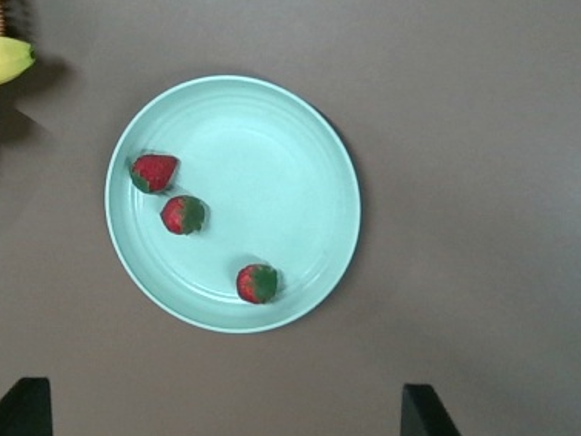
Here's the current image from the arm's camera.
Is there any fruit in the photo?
Yes, there is fruit in the photo.
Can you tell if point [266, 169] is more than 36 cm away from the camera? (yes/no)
Yes.
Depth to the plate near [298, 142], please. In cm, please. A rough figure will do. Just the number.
45
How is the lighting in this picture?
Dim and soft, with faint shadows
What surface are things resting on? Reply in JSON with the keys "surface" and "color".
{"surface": "plain flat surface", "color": "grayish brown"}
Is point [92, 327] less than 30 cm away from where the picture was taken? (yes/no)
No.
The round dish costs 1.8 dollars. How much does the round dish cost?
The round dish costs 1.8 dollars.
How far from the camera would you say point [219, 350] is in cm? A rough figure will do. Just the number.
51
